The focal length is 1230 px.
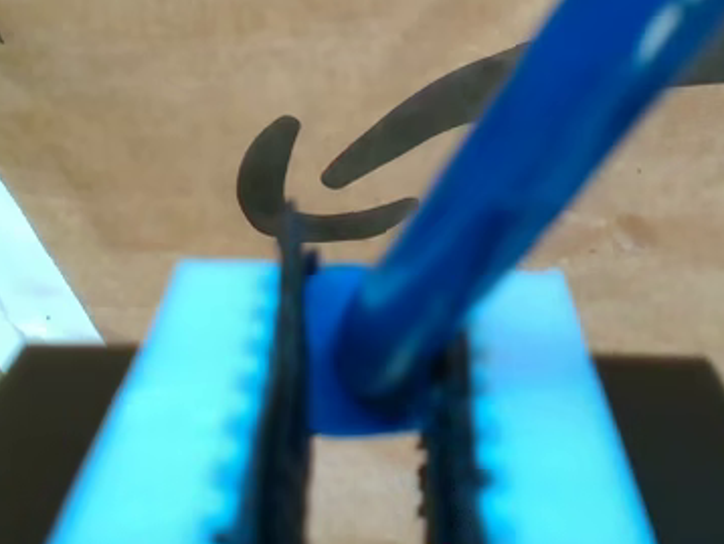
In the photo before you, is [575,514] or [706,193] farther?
[706,193]

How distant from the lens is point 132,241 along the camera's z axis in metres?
0.402

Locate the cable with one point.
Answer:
(591, 65)

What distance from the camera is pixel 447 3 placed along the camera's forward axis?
315 millimetres

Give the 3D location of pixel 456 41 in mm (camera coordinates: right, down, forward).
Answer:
(25, -60, 323)

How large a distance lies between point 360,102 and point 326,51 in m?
0.019

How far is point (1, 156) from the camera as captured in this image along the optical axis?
1.260 feet

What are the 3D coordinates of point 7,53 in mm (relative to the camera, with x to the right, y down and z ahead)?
(-98, -61, 349)

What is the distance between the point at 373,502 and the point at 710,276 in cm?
15.3

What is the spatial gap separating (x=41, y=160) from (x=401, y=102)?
0.117 m

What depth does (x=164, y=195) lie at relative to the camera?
382 mm

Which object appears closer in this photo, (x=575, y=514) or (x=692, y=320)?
(x=575, y=514)

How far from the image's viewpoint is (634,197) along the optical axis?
0.356 metres

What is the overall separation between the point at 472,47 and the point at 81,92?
0.113m

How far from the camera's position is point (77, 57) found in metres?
0.344

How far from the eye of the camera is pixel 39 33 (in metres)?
0.340

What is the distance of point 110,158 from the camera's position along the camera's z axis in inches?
14.73
